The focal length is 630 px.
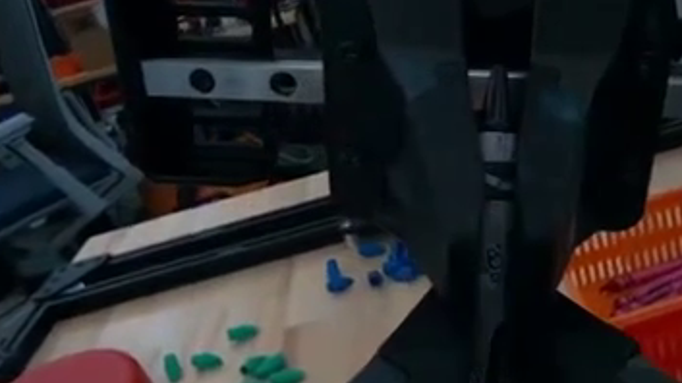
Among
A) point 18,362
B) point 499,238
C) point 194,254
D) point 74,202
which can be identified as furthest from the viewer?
point 74,202

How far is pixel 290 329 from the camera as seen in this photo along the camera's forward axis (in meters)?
0.526

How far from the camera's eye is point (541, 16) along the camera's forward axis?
0.130 meters

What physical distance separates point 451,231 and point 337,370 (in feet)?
1.281

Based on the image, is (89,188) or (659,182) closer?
(659,182)

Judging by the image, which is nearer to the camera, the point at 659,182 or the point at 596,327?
the point at 596,327

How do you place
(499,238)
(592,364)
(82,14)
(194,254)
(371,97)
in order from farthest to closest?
(82,14), (194,254), (371,97), (499,238), (592,364)

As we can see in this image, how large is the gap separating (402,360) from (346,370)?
40.2 cm

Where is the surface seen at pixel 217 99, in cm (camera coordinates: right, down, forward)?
(-3.2, -2.5, 17.5)

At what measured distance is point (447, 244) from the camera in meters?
0.092

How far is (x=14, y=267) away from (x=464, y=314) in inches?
116.77

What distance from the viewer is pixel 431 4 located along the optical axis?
0.432ft

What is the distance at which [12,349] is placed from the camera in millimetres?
609

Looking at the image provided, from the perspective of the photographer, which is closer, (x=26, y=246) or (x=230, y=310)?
(x=230, y=310)

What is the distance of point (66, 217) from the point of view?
2.206 metres

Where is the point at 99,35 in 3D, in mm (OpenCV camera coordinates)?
(-920, -603, 2600)

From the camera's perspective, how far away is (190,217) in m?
0.780

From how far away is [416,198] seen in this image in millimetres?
113

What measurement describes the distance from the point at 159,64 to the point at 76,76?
2.674 m

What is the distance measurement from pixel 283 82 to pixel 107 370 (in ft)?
1.370

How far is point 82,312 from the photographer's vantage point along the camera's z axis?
0.668 metres

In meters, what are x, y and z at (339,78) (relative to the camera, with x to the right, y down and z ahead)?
(0.000, -0.025, 0.140)

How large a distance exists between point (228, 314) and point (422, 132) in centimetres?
49.3
